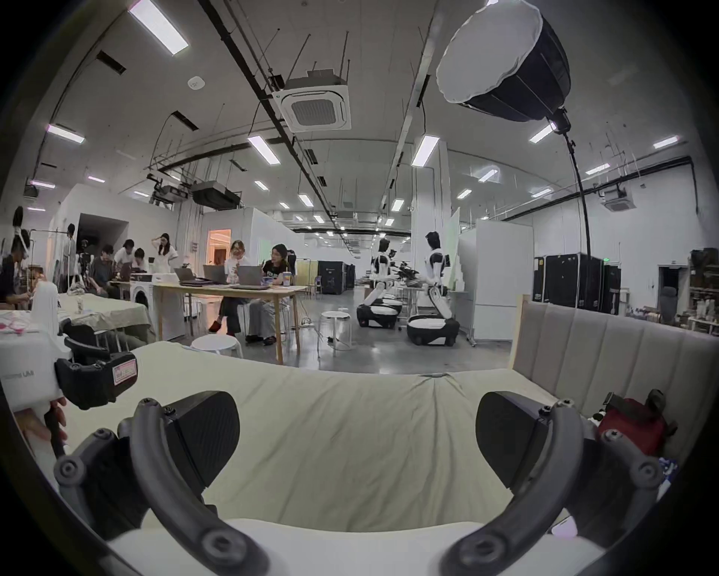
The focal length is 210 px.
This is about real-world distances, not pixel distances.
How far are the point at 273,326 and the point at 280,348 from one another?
82.5 centimetres

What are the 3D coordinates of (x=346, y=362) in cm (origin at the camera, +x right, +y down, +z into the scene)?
(-14.0, 76.5, 210.7)

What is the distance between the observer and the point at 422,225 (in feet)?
18.199

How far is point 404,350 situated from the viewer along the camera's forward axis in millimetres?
2544

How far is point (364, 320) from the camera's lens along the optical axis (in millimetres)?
3577

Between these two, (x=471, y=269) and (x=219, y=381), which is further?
(x=471, y=269)

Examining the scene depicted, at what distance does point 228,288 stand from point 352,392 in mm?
1485

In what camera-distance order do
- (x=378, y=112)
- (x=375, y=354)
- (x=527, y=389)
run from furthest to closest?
(x=378, y=112) → (x=375, y=354) → (x=527, y=389)

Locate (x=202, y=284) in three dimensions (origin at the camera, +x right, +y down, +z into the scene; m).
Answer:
(-1.490, -0.034, 1.659)

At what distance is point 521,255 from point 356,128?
515.6 cm

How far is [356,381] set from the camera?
2.643 feet

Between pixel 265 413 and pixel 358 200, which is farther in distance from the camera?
pixel 358 200

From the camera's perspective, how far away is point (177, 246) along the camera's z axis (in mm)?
5438

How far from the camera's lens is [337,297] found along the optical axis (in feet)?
24.711

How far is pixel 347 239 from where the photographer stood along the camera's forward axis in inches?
338.81

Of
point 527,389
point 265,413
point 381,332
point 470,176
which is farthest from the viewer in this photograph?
point 470,176

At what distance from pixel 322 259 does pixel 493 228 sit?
278.29 inches

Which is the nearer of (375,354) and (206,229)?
(375,354)

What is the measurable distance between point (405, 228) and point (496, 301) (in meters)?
6.476

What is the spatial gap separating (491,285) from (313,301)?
192.46 inches

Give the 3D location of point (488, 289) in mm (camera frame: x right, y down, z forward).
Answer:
(1788, 12, 2621)

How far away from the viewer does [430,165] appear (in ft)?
17.457

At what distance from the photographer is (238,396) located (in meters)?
0.596
